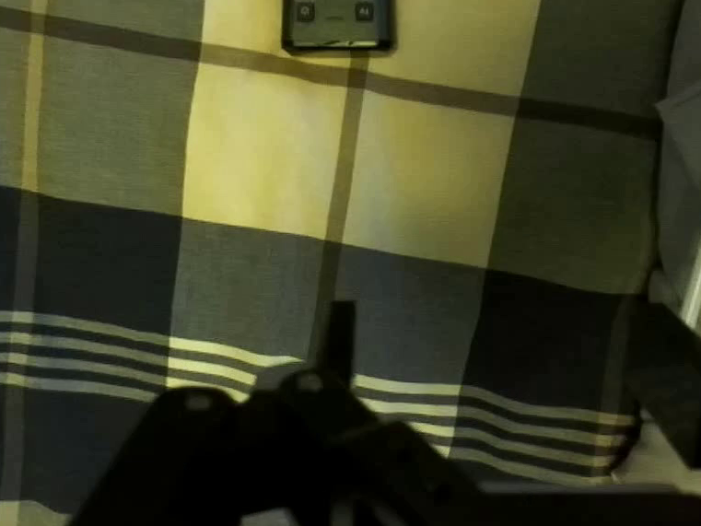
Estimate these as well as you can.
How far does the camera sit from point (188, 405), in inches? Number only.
4
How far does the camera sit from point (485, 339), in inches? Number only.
13
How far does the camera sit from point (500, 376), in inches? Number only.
13
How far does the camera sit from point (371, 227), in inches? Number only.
13
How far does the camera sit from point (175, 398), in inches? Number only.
4
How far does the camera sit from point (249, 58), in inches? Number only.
13
